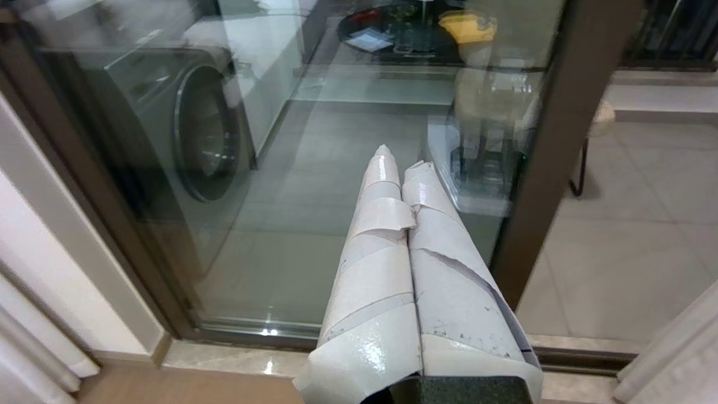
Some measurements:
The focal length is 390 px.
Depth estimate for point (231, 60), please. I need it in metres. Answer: 0.662
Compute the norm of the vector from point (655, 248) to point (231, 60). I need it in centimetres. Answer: 178.9
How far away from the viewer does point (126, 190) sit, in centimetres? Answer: 85.9
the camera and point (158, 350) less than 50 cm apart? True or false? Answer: False
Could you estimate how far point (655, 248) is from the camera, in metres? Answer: 1.616
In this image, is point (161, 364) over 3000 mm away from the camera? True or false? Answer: False
